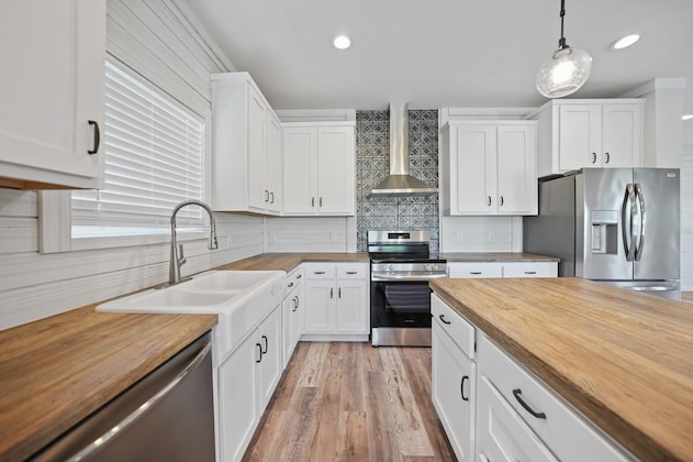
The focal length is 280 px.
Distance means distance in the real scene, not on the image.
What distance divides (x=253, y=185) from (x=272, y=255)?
111 cm

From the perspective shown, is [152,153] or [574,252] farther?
[574,252]

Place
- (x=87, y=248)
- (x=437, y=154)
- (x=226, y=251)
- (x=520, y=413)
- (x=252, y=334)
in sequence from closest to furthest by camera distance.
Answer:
(x=520, y=413), (x=87, y=248), (x=252, y=334), (x=226, y=251), (x=437, y=154)

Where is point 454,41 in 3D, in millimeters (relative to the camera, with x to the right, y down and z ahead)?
(853, -1498, 2242)

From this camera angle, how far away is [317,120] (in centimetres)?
359

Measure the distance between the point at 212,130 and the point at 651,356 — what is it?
2.58 metres

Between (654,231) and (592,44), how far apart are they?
1.71m

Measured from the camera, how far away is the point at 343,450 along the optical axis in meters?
1.55

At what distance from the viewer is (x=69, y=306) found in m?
1.11

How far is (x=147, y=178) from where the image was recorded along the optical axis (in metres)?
1.55

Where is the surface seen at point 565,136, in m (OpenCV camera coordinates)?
(2.26, -0.97, 2.93)

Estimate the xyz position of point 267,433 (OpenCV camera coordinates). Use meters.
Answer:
(-0.47, 1.20, 1.67)

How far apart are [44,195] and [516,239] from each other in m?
4.06

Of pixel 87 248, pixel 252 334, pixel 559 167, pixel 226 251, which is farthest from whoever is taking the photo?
pixel 559 167

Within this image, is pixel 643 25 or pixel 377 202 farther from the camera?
pixel 377 202

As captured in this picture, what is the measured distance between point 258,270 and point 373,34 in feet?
6.49

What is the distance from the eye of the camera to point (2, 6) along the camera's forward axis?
2.14 feet

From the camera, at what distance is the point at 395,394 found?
6.74ft

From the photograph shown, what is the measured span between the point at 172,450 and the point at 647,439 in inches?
42.1

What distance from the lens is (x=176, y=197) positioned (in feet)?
5.90

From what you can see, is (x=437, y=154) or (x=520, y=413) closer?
(x=520, y=413)

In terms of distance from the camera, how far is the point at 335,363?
253 centimetres

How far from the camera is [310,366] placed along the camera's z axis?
246 centimetres
